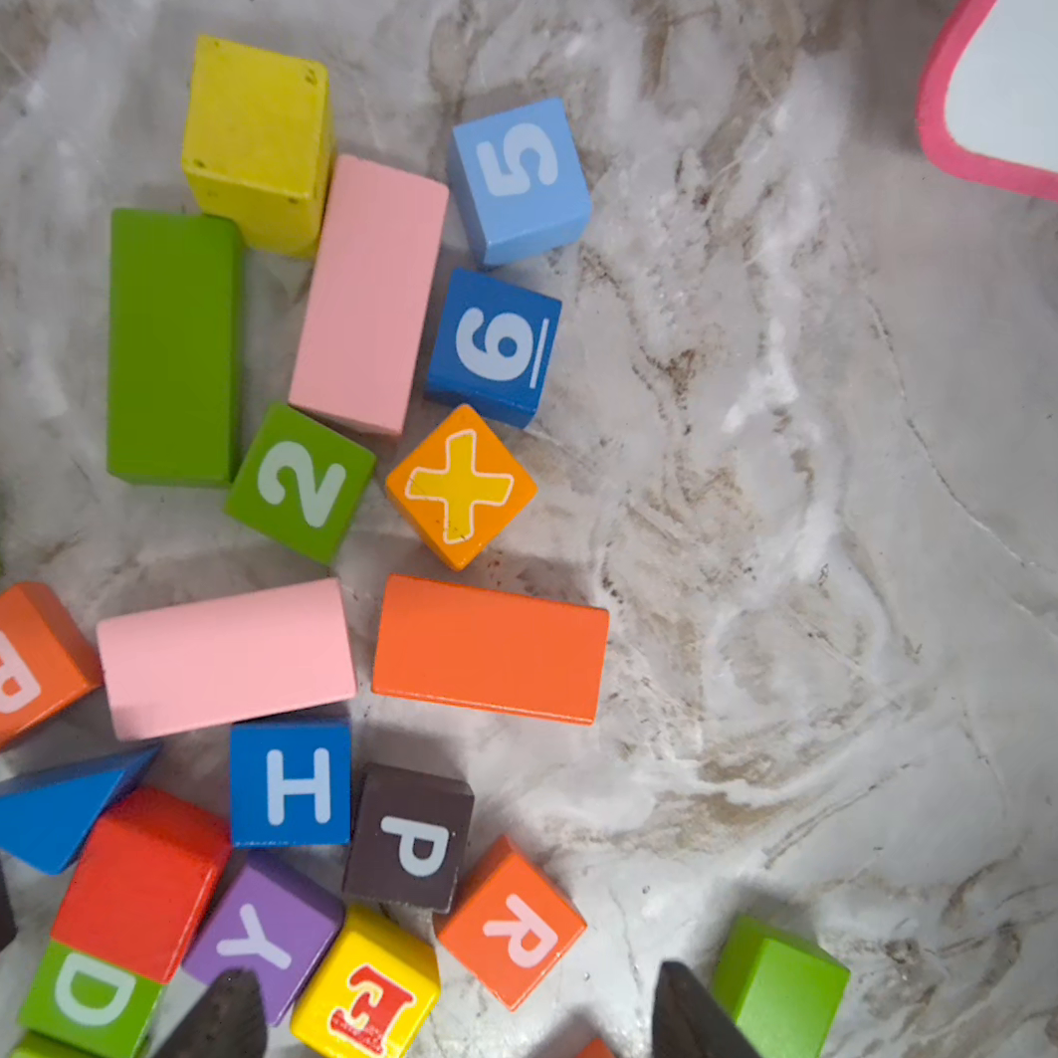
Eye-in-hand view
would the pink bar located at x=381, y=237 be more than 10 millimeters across Yes
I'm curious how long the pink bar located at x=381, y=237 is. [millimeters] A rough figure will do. The estimate for the length of the pink bar located at x=381, y=237 is 61 millimeters.
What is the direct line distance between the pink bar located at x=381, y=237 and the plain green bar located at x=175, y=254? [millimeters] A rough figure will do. The direct distance between the pink bar located at x=381, y=237 and the plain green bar located at x=175, y=254 works out to 50 millimeters.
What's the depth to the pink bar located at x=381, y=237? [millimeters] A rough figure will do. From where the picture was taken, the pink bar located at x=381, y=237 is about 168 millimeters away.
